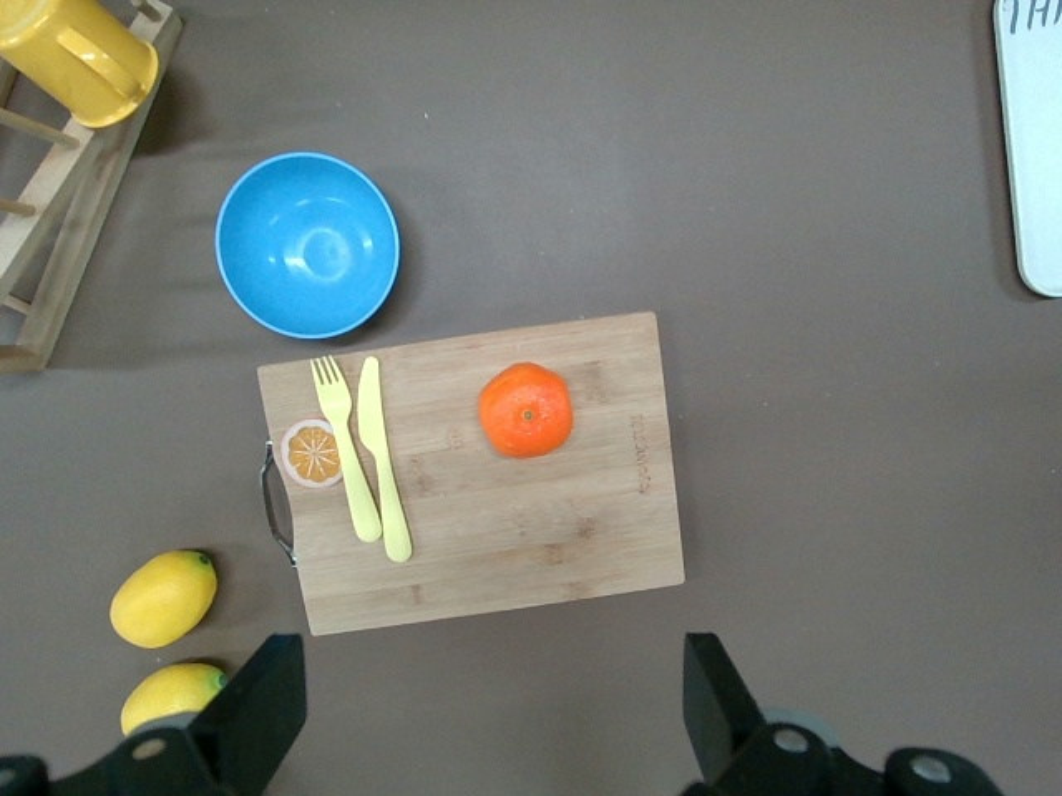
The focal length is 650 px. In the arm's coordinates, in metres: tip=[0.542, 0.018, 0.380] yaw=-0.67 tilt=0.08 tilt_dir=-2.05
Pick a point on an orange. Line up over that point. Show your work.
Orange: pixel (525, 405)
Where the gripper would land: (515, 418)
Error right in the image ≈ 0.008 m
Error up in the image ≈ 0.010 m
Image right, in the arm's axes = (cos(yaw), sin(yaw)) = (cos(-0.67), sin(-0.67)) = (0.784, -0.621)
Image up, in the arm's axes = (-sin(yaw), cos(yaw)) = (0.621, 0.784)
Move = error right * image right + error up * image up = 0.008 * (0.784, -0.621) + 0.010 * (0.621, 0.784) = (0.012, 0.003) m
Target = tip + move = (0.542, 0.018) + (0.012, 0.003) = (0.554, 0.021) m
Distance to move = sqrt(0.012^2 + 0.003^2) = 0.012 m
Lined up before moving (within 0.02 m)? 0.012 < 0.02, so yes
